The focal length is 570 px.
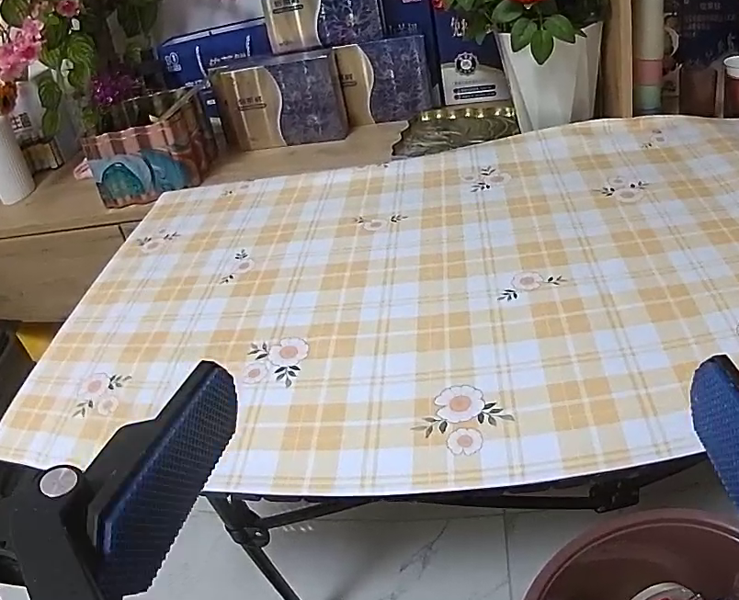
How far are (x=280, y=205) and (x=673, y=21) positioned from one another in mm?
769

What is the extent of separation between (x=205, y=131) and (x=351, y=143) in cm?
29.0

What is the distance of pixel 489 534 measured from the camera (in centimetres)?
84.2

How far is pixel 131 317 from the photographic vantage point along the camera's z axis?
62.1 centimetres

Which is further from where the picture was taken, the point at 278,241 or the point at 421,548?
the point at 421,548

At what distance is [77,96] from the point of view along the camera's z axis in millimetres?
1103

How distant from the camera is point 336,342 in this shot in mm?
529

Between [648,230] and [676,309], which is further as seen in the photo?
[648,230]

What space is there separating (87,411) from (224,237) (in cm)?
31.3

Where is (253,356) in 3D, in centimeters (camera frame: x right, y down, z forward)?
(-11.1, 5.6, 53.3)

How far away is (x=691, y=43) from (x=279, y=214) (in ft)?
2.833

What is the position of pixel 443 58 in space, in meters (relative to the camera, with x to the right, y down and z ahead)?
(0.134, -0.457, 0.999)

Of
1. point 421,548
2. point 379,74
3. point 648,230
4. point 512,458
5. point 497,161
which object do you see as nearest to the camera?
point 512,458

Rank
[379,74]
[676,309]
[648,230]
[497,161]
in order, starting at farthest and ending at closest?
[379,74]
[497,161]
[648,230]
[676,309]

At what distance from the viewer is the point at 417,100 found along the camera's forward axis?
101.1cm

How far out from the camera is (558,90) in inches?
30.63

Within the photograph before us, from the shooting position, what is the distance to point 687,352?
42.1cm

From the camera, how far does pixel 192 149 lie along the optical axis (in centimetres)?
95.4

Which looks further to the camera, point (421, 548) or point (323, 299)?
point (421, 548)

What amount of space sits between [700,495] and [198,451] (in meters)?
0.927

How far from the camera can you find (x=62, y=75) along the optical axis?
105.2cm

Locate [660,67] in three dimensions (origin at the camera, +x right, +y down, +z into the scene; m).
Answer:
(0.455, -0.358, 0.751)

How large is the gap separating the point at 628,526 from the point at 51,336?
1.280 metres
